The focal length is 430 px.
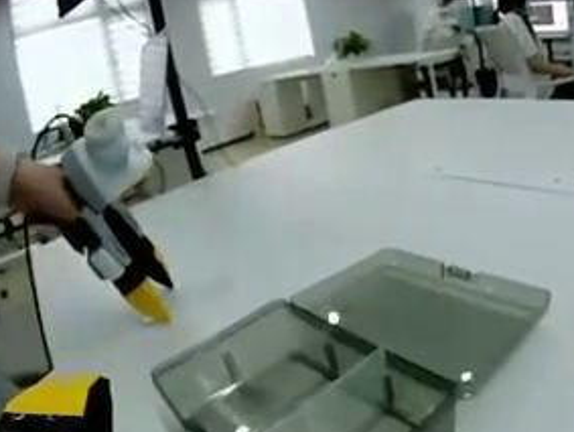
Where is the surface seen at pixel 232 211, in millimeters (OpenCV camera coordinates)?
(-87, -6, 678)

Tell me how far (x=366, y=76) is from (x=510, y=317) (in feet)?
12.835

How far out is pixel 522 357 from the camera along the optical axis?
251 mm

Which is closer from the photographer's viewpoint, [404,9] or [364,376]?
[364,376]

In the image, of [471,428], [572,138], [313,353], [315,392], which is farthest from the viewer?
[572,138]

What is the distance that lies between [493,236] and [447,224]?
0.217 ft

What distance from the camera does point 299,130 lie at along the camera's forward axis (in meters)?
5.022

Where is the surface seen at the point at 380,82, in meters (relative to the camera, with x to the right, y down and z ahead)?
(0.889, -1.304, 3.961)

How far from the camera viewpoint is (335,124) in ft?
13.675

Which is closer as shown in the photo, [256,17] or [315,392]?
[315,392]

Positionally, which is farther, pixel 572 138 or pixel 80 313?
pixel 572 138

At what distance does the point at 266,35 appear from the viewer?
17.190ft

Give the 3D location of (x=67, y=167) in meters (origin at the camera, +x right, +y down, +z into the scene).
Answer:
(-0.198, -0.040, 0.349)

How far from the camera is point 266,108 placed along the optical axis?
502.3 cm

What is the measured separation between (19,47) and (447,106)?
4670 millimetres

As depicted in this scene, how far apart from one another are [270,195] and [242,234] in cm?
14.8

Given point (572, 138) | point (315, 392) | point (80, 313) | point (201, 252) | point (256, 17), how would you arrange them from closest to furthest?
point (315, 392), point (80, 313), point (201, 252), point (572, 138), point (256, 17)

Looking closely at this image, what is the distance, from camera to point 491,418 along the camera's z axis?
215 mm

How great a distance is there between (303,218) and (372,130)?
1.637ft

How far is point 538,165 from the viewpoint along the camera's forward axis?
556 millimetres

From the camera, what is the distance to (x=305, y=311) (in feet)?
0.999

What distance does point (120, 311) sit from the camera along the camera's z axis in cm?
45.3

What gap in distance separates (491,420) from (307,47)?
19.181ft
